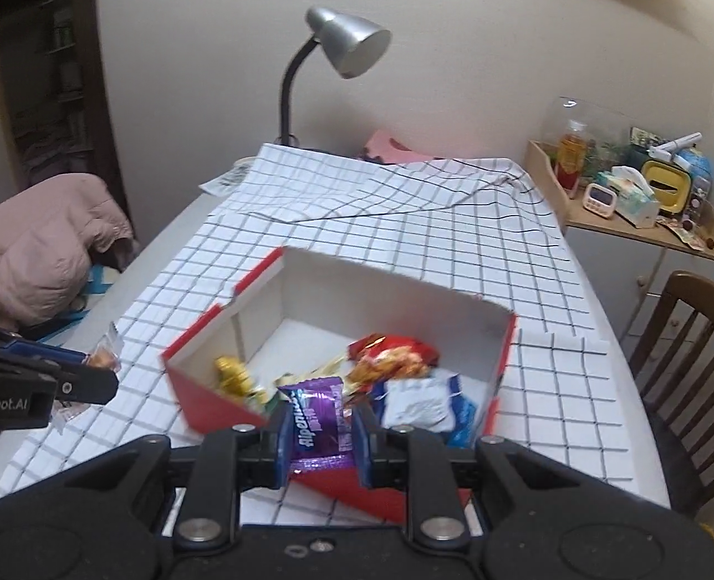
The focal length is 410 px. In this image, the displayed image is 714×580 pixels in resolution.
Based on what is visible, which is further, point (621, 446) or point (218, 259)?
point (218, 259)

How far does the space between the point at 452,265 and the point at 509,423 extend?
315mm

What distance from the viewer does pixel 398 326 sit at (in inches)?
18.87

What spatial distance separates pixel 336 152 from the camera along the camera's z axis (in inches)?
44.47

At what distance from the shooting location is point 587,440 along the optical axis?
400 millimetres

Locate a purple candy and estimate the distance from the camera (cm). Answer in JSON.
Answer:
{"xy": [319, 412], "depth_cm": 14.4}

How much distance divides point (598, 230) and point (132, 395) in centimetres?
92.0

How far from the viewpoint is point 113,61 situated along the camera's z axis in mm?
980

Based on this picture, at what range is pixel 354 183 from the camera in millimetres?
909

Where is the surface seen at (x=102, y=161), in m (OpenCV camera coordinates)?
(-1.780, -0.953, 2.438)

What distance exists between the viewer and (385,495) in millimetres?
293

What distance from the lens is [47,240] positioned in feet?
2.753

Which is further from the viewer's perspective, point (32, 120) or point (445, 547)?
point (32, 120)

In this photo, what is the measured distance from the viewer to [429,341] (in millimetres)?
471

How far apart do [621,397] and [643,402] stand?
1.873 feet

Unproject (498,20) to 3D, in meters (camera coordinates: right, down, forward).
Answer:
(0.375, -0.694, 0.852)

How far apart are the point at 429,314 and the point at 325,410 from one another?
0.322 m

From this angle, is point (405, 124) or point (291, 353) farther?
point (405, 124)
